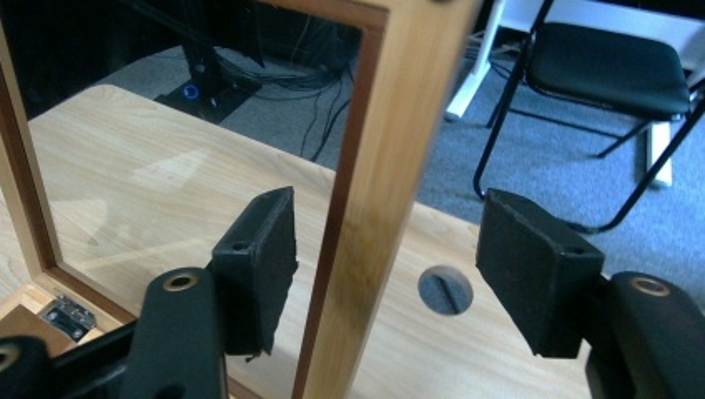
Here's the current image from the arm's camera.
more distant of the spot at pixel 105,165 / the spot at pixel 65,315: the spot at pixel 105,165
further back: the spot at pixel 250,221 or the spot at pixel 544,35: the spot at pixel 544,35
farther object (the spot at pixel 546,230 | the spot at pixel 404,187): the spot at pixel 404,187
depth reading for the spot at pixel 512,182: 122.5cm
